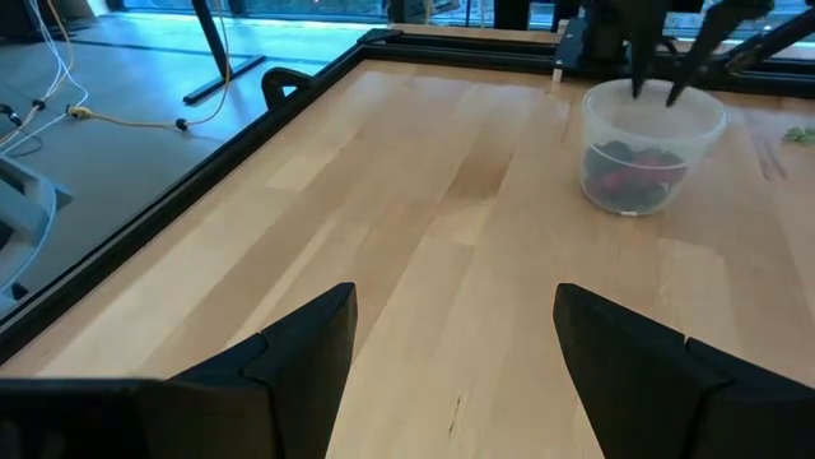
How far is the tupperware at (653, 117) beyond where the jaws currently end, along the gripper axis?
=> 28.1 cm.
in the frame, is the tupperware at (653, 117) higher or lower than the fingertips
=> Higher.
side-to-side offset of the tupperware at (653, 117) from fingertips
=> Right by 20.5 cm.
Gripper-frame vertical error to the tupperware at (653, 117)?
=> Up by 2.8 cm.
